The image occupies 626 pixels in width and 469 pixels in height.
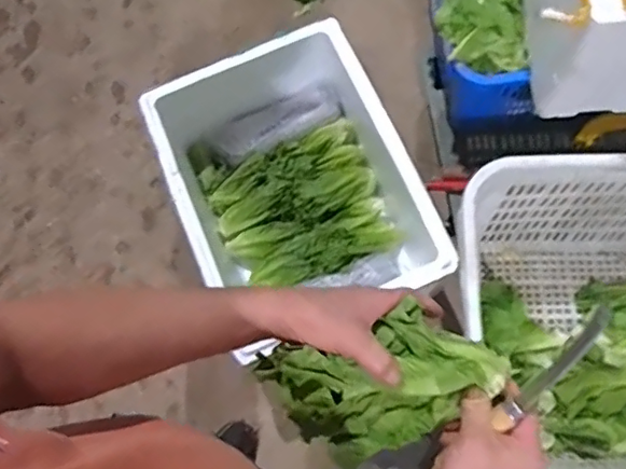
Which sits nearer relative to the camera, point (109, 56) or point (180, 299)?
point (180, 299)

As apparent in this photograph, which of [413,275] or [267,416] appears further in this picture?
[267,416]

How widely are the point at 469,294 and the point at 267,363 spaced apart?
1.470 feet

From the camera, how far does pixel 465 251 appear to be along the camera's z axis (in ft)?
2.971

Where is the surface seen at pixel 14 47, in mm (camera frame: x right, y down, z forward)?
(-800, -501, 1629)

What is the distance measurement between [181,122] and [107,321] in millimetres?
909

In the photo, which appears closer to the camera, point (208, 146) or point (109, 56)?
point (208, 146)

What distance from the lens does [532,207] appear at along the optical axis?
1.075 meters

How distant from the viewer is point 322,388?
20.63 inches

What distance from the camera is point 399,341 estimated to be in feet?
1.728

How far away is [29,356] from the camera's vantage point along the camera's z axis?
43.0 cm

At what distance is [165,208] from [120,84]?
1.175 ft

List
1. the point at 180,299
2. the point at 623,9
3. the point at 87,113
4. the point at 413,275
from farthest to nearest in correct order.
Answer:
the point at 87,113, the point at 413,275, the point at 623,9, the point at 180,299

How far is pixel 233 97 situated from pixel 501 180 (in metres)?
0.623

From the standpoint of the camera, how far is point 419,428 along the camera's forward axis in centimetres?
52.9

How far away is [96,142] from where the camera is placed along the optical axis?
153.8 centimetres

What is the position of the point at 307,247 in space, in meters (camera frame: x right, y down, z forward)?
(-0.011, 0.027, 1.299)

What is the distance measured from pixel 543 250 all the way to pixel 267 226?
0.597 meters

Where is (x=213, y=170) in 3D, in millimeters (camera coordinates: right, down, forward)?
(-228, -147, 1394)

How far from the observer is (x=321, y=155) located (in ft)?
4.493

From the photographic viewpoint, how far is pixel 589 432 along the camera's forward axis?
1113mm

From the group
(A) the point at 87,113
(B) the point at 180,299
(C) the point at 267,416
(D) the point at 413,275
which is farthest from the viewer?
(A) the point at 87,113

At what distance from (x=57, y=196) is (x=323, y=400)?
120.3 cm
